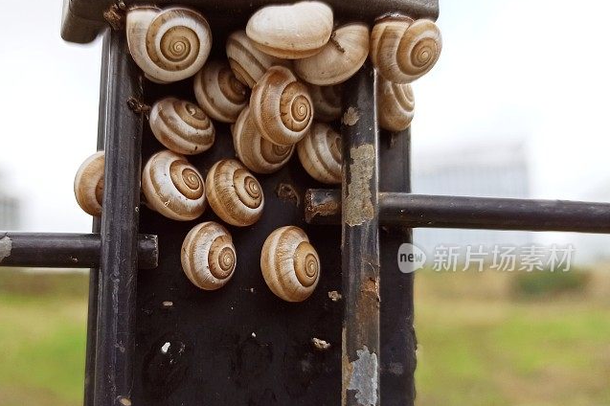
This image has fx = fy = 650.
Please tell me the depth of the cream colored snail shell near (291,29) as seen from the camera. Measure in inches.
4.2 inches.

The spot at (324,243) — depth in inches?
5.1 inches.

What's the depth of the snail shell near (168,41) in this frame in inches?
4.4 inches.

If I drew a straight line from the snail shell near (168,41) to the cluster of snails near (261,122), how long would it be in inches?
0.8 inches.

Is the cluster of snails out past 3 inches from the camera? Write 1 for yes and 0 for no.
1

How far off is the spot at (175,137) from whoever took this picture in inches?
4.7 inches.

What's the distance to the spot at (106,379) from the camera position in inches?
4.2 inches.

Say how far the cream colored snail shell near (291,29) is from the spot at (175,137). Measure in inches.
1.1 inches.

